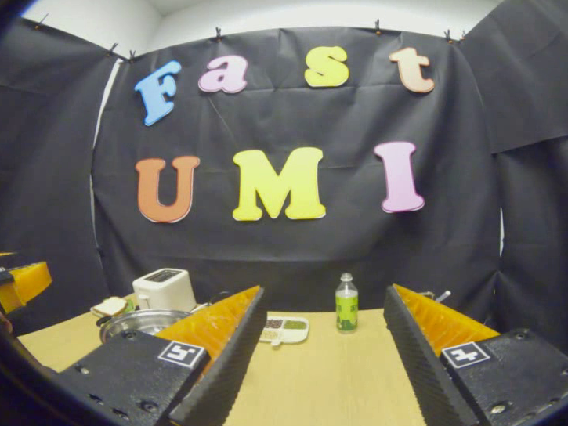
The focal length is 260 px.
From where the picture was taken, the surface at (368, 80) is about 36.8 in away.
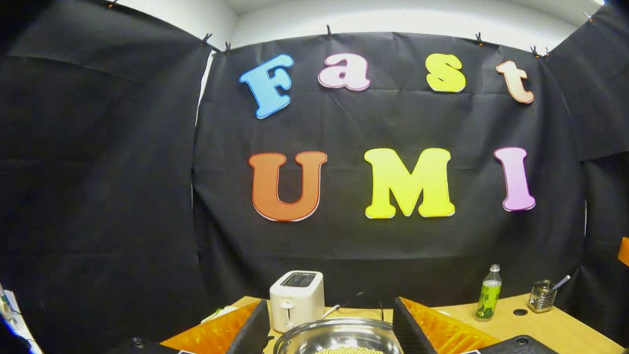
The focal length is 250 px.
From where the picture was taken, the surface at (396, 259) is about 31.0 in away.
